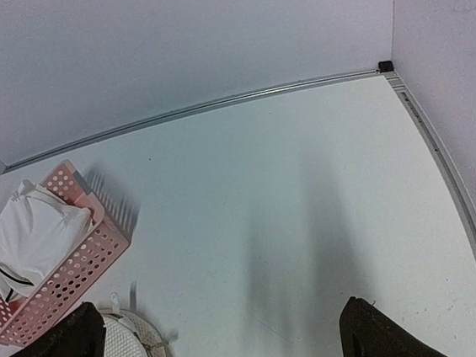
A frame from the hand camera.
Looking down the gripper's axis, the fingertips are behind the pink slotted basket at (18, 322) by 123 millimetres.
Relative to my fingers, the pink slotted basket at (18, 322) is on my left.
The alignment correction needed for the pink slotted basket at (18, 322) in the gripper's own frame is 295 millimetres left and 238 millimetres down.
